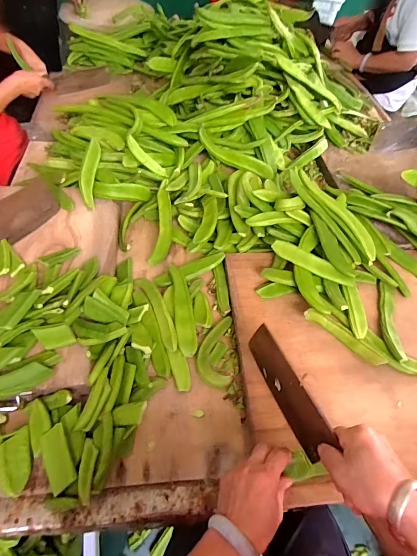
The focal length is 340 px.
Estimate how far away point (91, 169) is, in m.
0.712
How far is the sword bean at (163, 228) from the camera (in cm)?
72.1
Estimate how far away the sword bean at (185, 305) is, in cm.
60.1
